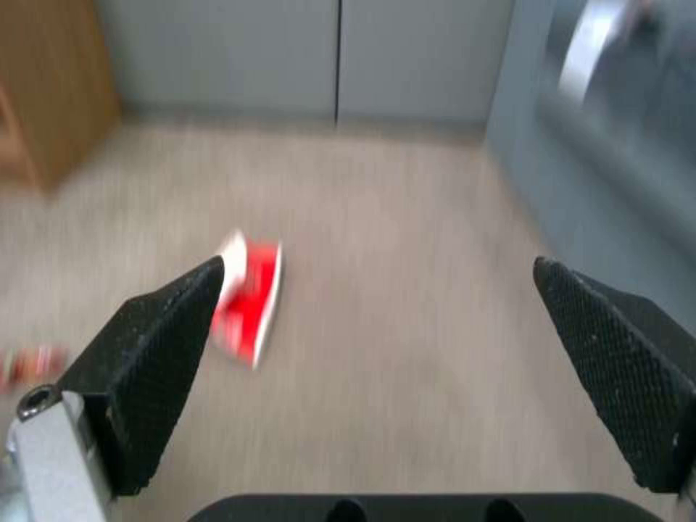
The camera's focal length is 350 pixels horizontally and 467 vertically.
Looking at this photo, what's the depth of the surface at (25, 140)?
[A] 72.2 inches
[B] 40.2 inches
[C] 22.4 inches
C

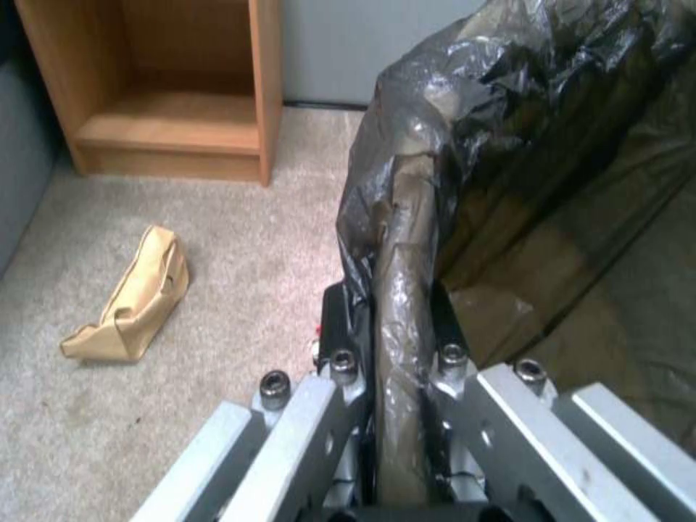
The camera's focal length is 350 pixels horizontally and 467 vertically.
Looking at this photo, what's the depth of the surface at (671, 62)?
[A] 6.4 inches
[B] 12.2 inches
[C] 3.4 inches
A

